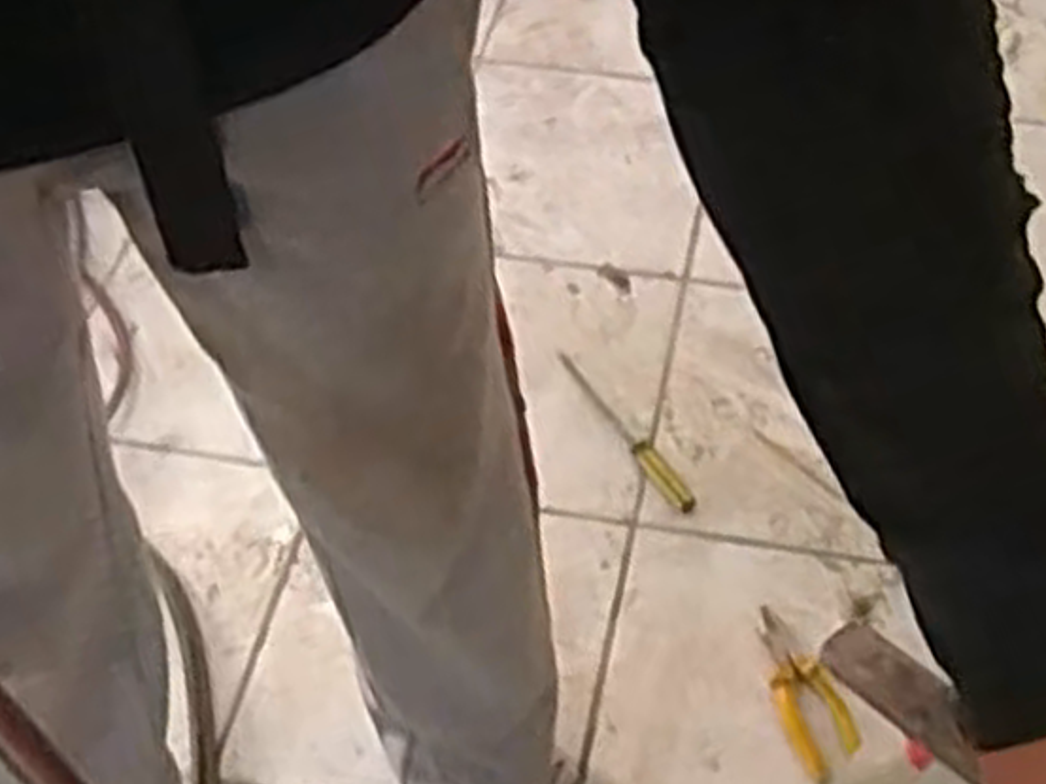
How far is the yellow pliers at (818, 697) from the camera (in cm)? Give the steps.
Edges: (760, 615), (840, 766)
Actual size across the line of sight ~ 14.4 cm
Size in the image = sqrt((840 - 760)**2 + (766 - 615)**2) = 171 px
Focal length ~ 1420 px
Distance from the camera = focal length * actual size / size in the image = 1420 * 14.4 / 171 = 119.6 cm
